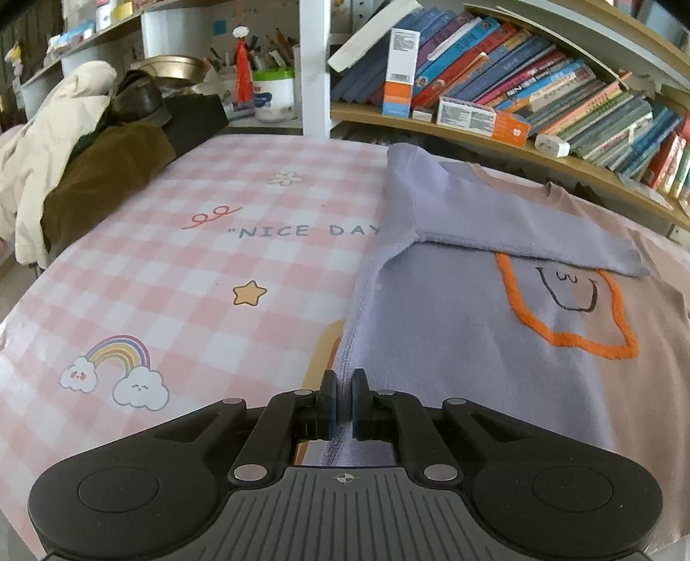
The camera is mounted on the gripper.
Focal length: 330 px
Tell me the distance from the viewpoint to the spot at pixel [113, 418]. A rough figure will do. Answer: 15 cm
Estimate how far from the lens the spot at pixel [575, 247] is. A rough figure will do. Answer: 26 cm
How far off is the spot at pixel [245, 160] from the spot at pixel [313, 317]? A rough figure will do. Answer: 30 cm
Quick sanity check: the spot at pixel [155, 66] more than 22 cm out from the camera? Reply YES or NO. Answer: YES
